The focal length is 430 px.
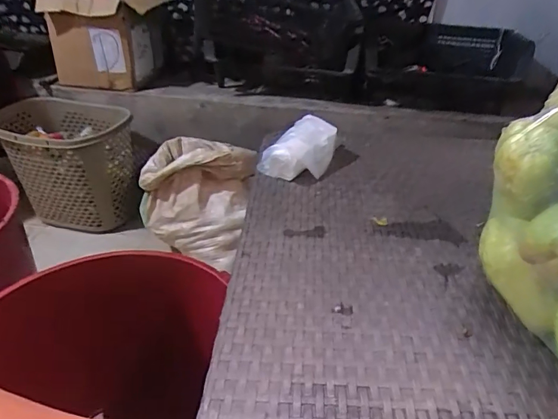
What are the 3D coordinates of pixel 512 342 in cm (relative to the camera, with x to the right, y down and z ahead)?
(23.8, 13.6, 42.7)

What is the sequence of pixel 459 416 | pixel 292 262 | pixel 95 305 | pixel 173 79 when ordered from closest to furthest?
1. pixel 459 416
2. pixel 292 262
3. pixel 95 305
4. pixel 173 79

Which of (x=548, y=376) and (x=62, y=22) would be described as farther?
(x=62, y=22)

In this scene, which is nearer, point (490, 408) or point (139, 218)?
point (490, 408)

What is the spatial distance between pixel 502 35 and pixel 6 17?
6.084ft

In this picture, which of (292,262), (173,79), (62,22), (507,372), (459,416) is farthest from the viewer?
(173,79)

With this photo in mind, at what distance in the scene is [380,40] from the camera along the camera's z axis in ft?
4.95

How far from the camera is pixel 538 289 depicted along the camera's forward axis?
1.272ft

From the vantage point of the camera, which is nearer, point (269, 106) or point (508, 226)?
point (508, 226)

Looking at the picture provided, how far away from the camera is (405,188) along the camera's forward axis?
2.147 ft

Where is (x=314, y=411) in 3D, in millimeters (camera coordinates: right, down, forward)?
(31, 173, 372)

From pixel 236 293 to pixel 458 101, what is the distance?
1331 mm

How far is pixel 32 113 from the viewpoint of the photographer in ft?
5.09

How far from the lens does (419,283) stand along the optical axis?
19.54 inches

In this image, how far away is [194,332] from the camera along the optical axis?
2.554 ft

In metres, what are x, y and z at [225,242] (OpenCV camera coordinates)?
(-0.168, 0.102, 1.382)

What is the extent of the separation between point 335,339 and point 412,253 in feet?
0.56

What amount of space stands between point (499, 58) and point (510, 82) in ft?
0.59

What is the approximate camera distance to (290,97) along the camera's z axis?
1.61m

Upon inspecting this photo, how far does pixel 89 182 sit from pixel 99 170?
6.0cm

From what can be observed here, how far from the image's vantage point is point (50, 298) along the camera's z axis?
0.74m

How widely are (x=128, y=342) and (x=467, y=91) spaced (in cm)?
131.6

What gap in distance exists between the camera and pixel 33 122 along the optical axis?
1.57 m
